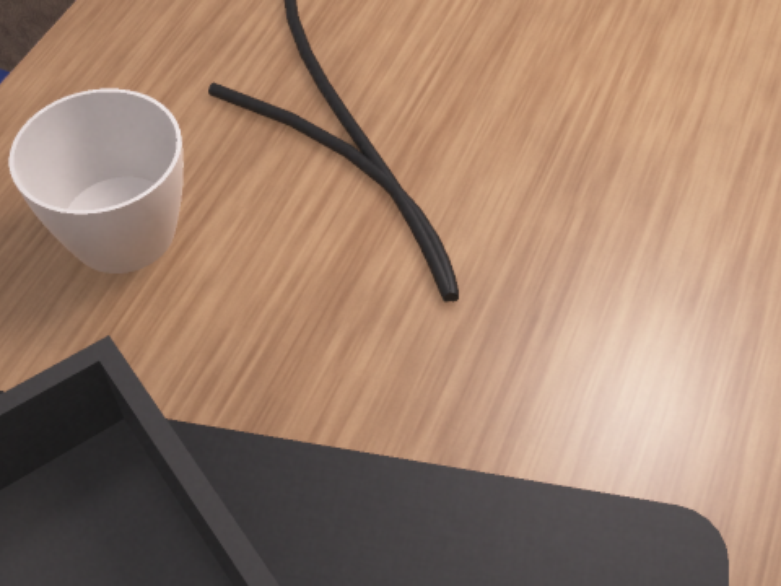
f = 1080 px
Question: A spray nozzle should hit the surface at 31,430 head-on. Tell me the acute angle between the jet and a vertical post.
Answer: 90°.

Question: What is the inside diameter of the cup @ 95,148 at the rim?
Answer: 2 inches.

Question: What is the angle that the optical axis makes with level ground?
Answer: 54°.

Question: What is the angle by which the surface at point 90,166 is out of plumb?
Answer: 15°.

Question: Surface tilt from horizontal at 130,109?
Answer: 83°.

